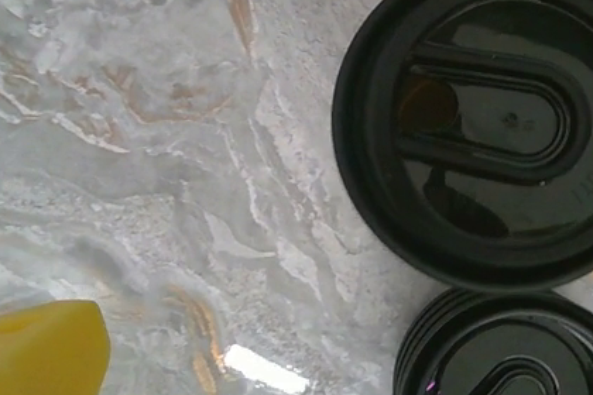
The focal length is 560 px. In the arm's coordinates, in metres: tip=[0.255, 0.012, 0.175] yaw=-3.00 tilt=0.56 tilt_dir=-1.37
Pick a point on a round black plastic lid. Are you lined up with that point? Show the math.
Round black plastic lid: at (503, 122)
Where the gripper would land: (394, 240)
Error right in the picture ~ 0.028 m
Error up in the picture ~ 0.040 m
Picture right, in the arm's axes = (cos(yaw), sin(yaw)) = (cos(-3.00), sin(-3.00)) = (-0.990, -0.141)
Picture up, in the arm's axes = (-sin(yaw), cos(yaw)) = (0.141, -0.990)
Move = error right * picture right + error up * picture up = 0.028 * (-0.990, -0.141) + 0.040 * (0.141, -0.990) = (-0.022, -0.044) m
New position = tip + move = (0.255, 0.012) + (-0.022, -0.044) = (0.233, -0.032) m
Length of the move = sqrt((-0.022)**2 + (-0.044)**2) = 0.049 m
Lined up (within 0.02 m)? 0.049 >= 0.02, so no
